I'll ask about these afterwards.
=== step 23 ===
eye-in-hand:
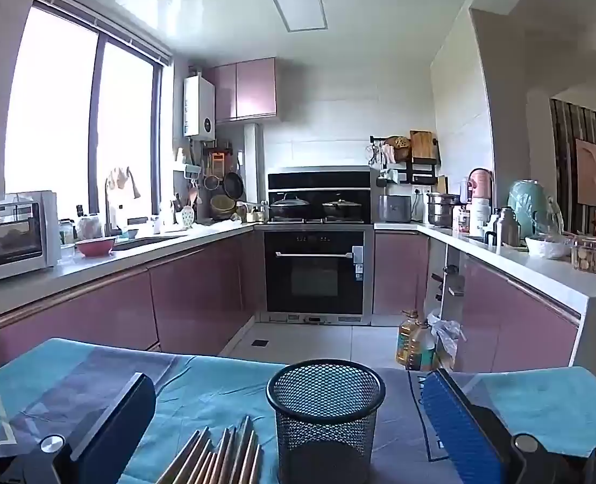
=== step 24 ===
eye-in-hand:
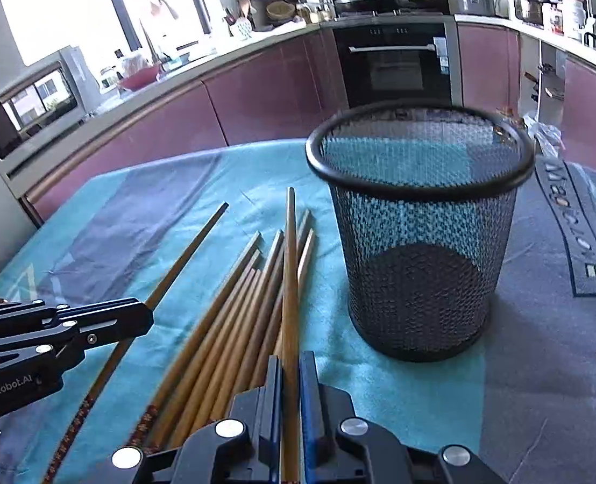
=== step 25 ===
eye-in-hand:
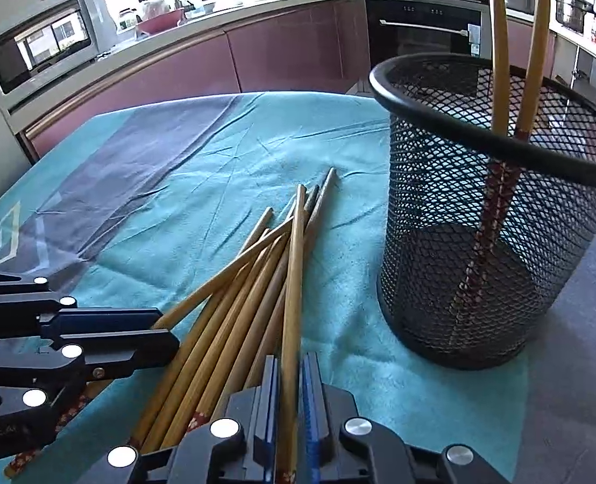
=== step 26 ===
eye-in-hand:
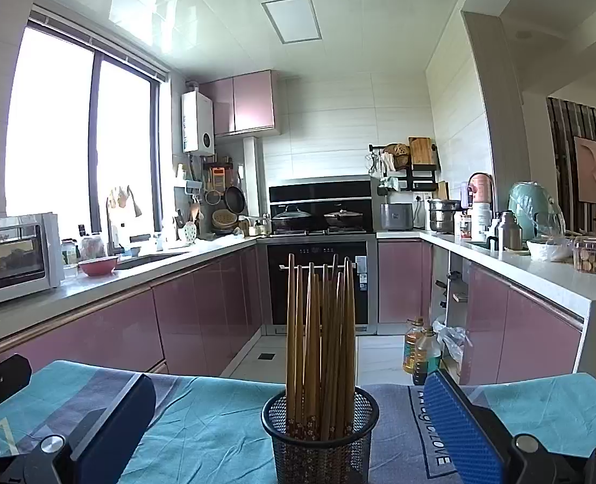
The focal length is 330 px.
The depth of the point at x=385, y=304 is 7.9 feet.
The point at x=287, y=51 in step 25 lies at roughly 4.3 feet from the camera.
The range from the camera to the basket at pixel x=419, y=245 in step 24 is 0.3 feet.
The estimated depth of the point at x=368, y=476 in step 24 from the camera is 0.2 feet.
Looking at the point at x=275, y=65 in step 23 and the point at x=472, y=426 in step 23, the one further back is the point at x=275, y=65 in step 23.
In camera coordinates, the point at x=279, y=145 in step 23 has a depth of 9.8 feet.
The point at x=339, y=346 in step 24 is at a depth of 0.5 feet.
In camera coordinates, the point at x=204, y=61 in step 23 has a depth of 8.4 feet.
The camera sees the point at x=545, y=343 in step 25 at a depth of 0.4 feet.
